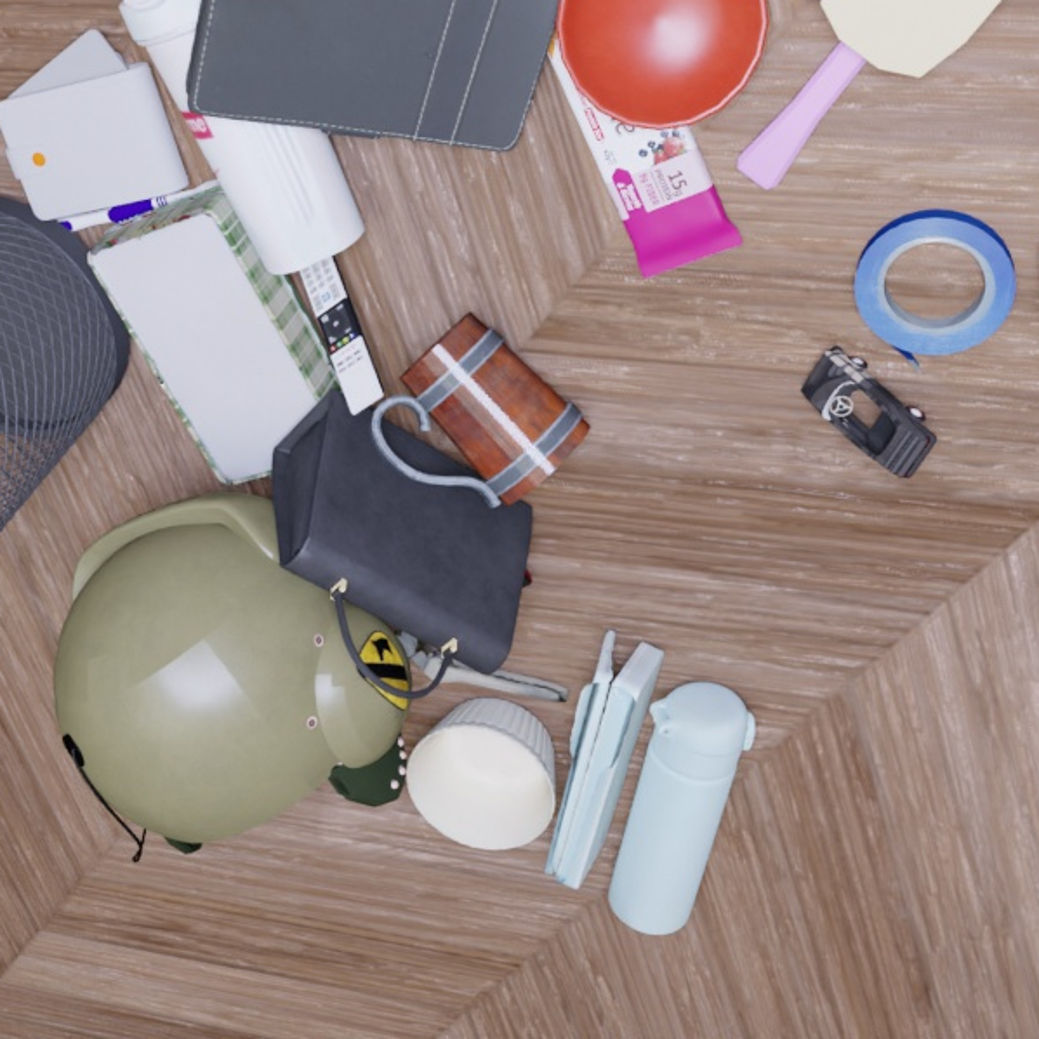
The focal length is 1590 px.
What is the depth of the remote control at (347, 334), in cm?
107.6
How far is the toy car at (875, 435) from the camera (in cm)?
100.5
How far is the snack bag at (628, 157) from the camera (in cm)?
98.7
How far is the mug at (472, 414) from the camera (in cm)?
106.5
